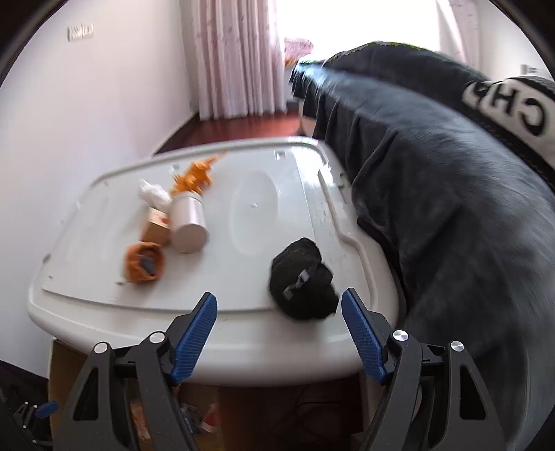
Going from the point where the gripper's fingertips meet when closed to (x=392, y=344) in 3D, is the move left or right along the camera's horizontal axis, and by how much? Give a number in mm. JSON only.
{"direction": "right", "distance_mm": 42}

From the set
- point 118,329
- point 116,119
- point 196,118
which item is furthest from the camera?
point 196,118

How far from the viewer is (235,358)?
0.535 ft

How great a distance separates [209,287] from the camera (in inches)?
8.55

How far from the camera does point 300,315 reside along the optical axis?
0.515 ft

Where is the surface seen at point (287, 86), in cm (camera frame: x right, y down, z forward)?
(7.2, -142.2, 161.0)

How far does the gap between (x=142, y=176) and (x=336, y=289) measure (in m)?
0.46

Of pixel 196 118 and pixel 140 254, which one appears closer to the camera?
pixel 140 254

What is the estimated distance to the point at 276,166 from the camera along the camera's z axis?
37.2cm

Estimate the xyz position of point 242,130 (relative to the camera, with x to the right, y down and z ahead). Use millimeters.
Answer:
(-288, -848, 1478)

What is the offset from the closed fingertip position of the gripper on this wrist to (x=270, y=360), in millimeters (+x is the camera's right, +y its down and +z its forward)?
(-10, 66, 32)

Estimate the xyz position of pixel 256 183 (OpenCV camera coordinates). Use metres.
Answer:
(-0.039, -0.093, 0.341)

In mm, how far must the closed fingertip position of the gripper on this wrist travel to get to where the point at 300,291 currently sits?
25

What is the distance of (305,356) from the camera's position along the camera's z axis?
16.1 centimetres

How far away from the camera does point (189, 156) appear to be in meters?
0.43

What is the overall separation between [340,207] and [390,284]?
12.8cm

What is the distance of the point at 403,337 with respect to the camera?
0.07 meters

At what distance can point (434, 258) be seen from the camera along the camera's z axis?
0.511 feet

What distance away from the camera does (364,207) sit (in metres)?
0.25

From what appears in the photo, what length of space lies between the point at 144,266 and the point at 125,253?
0.09 m

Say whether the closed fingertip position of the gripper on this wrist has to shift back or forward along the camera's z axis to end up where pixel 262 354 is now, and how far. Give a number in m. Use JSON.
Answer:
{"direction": "forward", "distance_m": 0.037}

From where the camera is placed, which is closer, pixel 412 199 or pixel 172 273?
pixel 412 199

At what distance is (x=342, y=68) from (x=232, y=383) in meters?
0.83

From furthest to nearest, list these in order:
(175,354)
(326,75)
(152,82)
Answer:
1. (152,82)
2. (326,75)
3. (175,354)

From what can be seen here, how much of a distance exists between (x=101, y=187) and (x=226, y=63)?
1.63m

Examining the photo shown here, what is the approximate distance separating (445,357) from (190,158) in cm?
50.5
